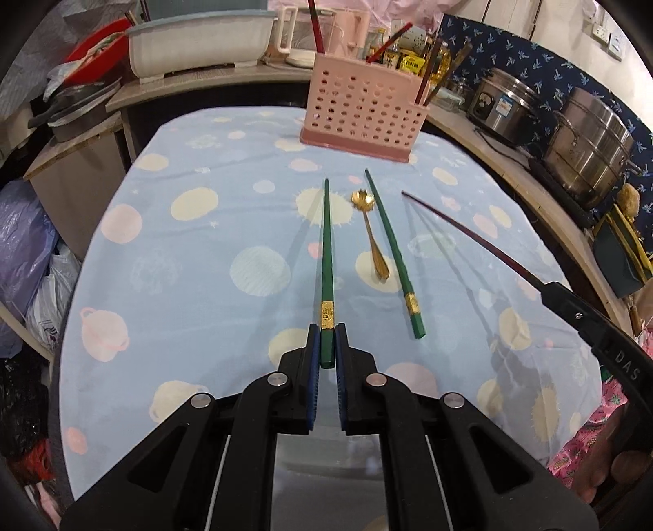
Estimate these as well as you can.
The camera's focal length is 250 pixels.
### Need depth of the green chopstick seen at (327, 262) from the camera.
I'd say 20.1 cm.

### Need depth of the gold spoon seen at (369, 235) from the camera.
I'd say 24.7 cm.

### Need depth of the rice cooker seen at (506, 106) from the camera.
I'd say 55.6 cm.

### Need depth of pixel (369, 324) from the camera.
I'd say 18.5 cm.

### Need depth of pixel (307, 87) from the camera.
I'd say 58.7 cm.

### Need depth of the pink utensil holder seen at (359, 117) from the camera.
I'd say 31.9 cm.

